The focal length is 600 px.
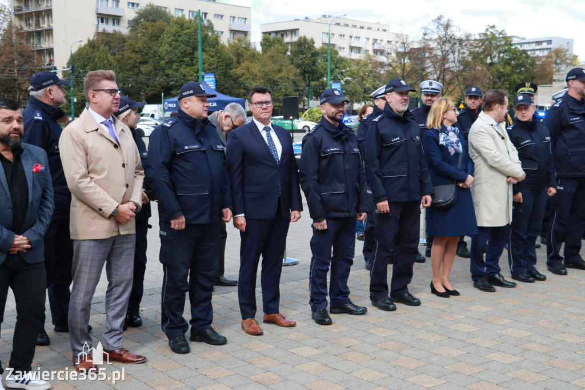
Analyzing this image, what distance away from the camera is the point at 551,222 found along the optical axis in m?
8.26

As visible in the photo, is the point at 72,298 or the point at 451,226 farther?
the point at 451,226

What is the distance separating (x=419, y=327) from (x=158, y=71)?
6839 cm

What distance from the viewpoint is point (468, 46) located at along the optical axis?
49.6 meters

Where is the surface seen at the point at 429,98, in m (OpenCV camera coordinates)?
(1.90, -1.33, 8.31)

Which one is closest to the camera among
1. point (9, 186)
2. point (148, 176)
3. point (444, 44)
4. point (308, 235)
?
point (9, 186)

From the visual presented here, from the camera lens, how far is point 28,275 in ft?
14.1

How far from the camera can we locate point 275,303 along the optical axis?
19.3 feet

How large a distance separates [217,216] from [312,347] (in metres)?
1.41

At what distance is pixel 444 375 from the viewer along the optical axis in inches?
177

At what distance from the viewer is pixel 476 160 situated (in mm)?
7172

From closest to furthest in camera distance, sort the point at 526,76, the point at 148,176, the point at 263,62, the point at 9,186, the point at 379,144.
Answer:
the point at 9,186 < the point at 148,176 < the point at 379,144 < the point at 526,76 < the point at 263,62

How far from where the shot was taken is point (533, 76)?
60.6m

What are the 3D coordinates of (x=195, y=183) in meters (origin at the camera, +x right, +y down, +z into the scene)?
(-0.83, -0.10, 5.14)

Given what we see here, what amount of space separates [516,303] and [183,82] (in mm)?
61513

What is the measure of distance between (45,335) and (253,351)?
1.84 meters

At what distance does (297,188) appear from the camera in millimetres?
5879

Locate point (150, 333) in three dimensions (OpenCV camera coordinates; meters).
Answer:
(-1.32, 1.29, 5.59)

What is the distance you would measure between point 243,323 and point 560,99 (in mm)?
5535

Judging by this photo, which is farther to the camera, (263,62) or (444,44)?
(263,62)

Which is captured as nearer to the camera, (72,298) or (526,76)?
(72,298)

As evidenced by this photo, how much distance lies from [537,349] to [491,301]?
153cm

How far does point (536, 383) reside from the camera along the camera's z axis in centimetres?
434
